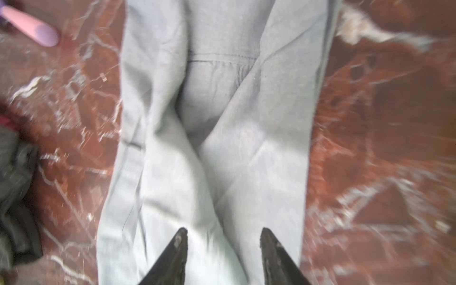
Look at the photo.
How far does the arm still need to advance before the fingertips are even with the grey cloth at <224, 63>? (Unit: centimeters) around 9.6 cm
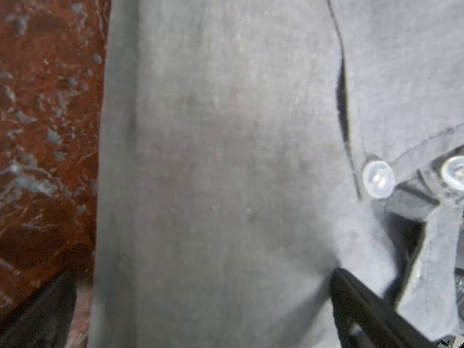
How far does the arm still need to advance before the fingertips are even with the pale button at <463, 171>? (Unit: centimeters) around 1.5 cm
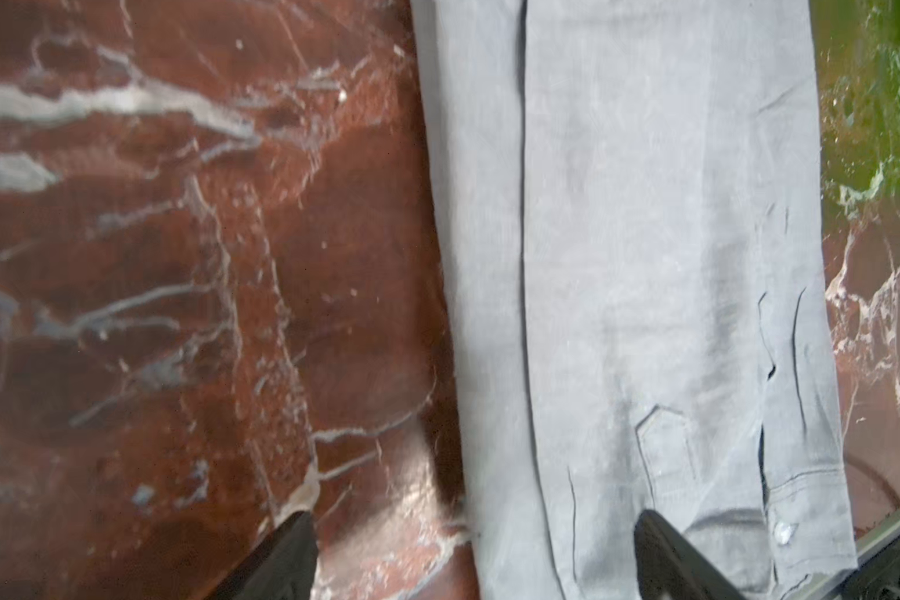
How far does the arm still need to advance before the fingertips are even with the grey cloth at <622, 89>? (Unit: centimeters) around 11.3 cm
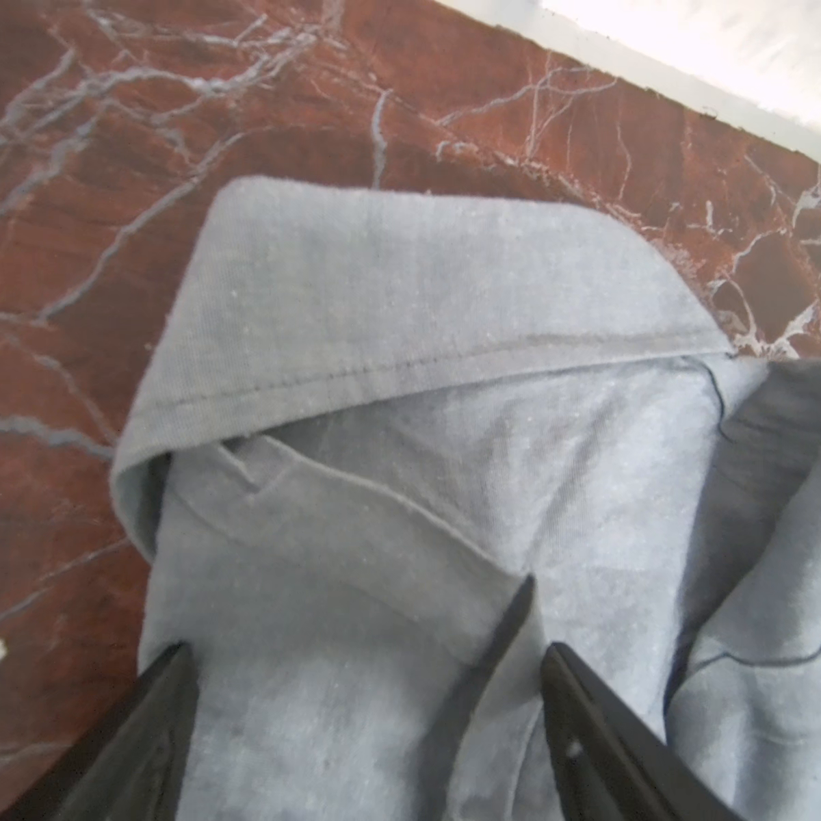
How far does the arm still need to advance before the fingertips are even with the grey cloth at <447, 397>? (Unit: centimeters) around 4.0 cm
